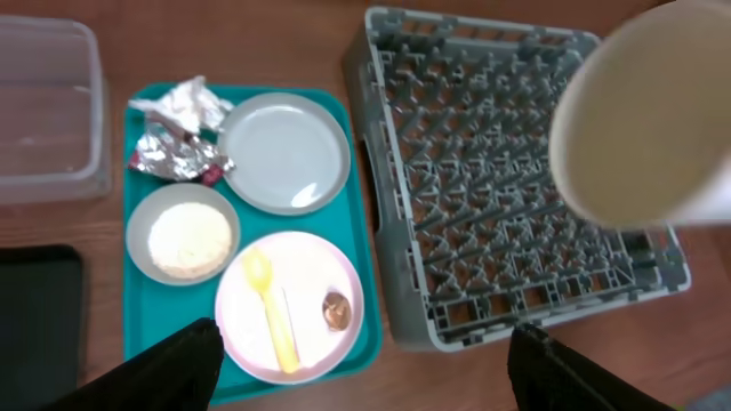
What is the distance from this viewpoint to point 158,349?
0.239 ft

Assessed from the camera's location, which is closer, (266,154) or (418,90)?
(266,154)

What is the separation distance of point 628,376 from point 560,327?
6.19 inches

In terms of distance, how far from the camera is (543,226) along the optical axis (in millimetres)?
641

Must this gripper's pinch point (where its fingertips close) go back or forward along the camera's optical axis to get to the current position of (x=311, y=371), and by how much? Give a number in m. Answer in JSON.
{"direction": "forward", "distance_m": 0.366}

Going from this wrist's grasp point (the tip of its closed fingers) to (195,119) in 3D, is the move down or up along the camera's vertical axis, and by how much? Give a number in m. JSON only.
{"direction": "up", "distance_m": 0.149}

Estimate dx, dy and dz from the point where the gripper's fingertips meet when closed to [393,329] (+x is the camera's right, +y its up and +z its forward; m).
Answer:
(0.038, -0.136, 0.418)

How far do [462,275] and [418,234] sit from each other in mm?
94

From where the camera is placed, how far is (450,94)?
673 mm

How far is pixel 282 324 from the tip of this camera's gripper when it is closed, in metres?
0.41

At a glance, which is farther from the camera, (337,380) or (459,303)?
(459,303)

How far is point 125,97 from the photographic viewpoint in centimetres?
49.7

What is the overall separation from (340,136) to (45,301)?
41.3cm

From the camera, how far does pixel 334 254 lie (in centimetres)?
51.2

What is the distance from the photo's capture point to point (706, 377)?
0.69 metres

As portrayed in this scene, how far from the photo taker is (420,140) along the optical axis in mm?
608

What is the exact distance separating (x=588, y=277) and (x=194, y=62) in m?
0.72

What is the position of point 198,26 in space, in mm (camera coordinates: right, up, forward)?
(-257, 275, 563)

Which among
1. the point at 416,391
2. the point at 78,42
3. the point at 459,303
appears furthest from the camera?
the point at 459,303

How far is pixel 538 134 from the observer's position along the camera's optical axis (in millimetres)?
707

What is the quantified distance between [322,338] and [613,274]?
0.53m

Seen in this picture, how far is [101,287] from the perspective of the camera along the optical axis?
0.43 metres

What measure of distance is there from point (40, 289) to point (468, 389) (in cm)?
55.2

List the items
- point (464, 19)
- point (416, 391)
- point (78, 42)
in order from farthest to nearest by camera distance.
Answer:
point (464, 19) → point (416, 391) → point (78, 42)

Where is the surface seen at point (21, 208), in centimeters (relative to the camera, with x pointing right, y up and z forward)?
(-39.9, -0.2, 42.4)

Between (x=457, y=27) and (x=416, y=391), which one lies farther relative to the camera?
(x=457, y=27)

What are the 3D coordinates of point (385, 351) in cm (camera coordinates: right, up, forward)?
(2.6, -20.0, 51.2)
